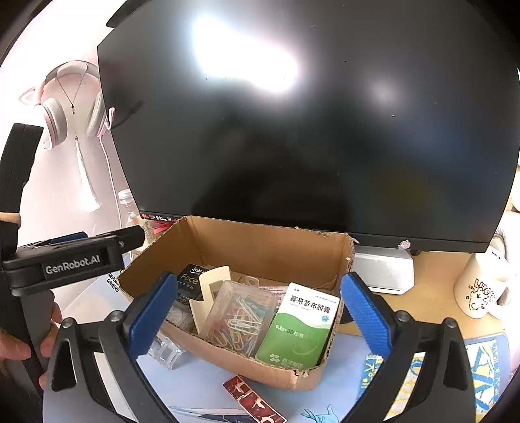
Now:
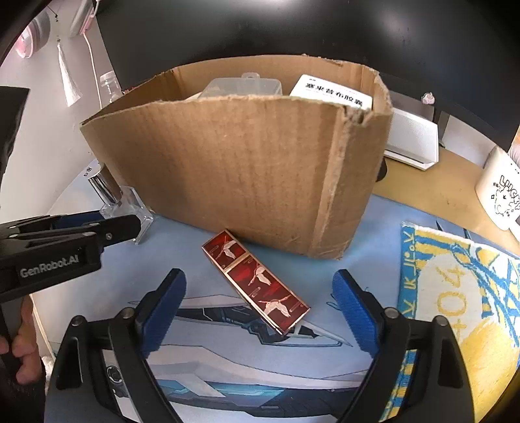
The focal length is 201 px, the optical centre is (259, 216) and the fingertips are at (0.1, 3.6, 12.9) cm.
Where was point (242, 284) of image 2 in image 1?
[247, 408]
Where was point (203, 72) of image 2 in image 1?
[214, 229]
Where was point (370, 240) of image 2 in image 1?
[338, 373]
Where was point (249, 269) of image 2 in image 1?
[252, 399]
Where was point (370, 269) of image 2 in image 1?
[334, 393]
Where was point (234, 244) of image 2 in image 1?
[243, 384]
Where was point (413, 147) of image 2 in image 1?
[390, 283]
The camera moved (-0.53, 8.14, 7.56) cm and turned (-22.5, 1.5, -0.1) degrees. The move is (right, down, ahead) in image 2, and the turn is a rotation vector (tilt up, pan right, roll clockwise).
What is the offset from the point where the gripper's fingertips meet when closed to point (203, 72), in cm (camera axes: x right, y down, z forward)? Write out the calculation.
In image 1: (214, 229)
Lens distortion: too large to triangulate
Estimated depth ~ 18.9 cm
Right of the camera ~ -6.7 cm
Down from the camera ~ -17.3 cm
From the fingertips = (right, down, depth) - fingertips = (-6.7, -17.3, 18.9) - (0.1, 3.6, 12.9) = (-6.8, -20.9, 6.0) cm
Would closing now pinch that exact spot? no
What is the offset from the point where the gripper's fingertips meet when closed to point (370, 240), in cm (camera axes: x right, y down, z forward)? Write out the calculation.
In image 1: (338, 373)
Lens distortion: too large to triangulate
Estimated depth ~ 14.0 cm
Right of the camera ~ 8.8 cm
Down from the camera ~ 1.9 cm
From the fingertips = (right, down, depth) - fingertips = (8.8, 1.9, 14.0) - (0.1, 3.6, 12.9) = (8.7, -1.7, 1.1) cm
Would closing now pinch that exact spot? no
